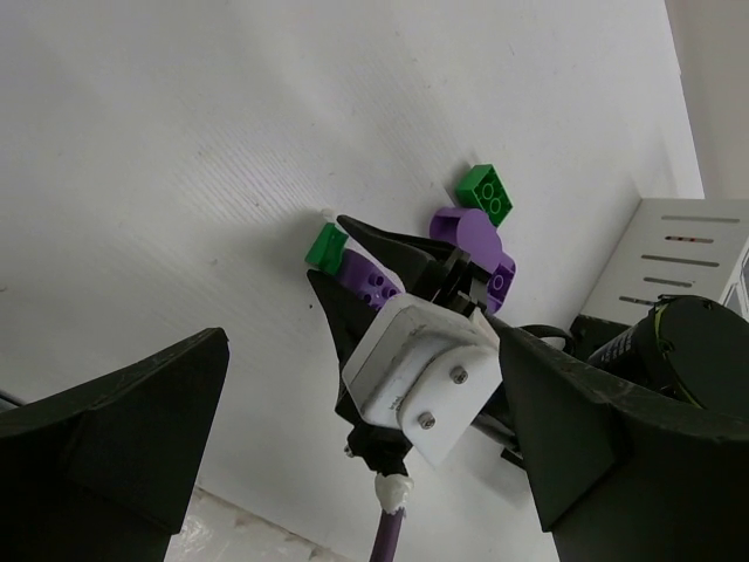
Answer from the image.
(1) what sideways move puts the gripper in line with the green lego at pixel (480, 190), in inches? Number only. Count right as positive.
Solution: +3.6
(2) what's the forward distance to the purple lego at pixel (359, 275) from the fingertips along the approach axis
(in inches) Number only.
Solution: 5.0
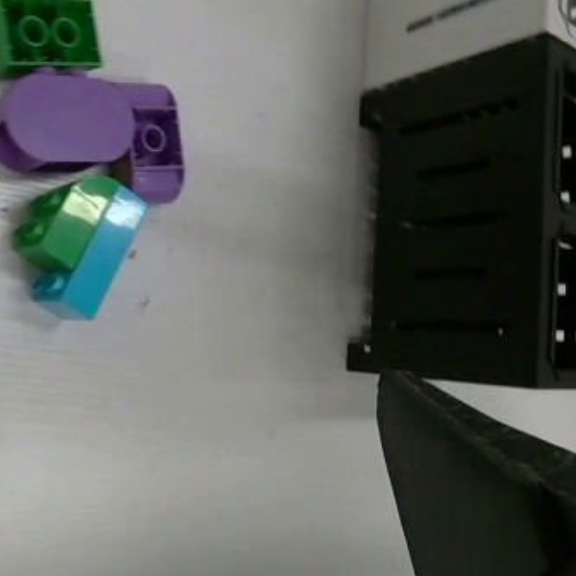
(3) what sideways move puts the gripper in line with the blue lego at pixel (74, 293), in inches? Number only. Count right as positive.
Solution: -1.9
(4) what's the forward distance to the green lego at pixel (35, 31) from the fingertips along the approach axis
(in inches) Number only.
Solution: 8.3
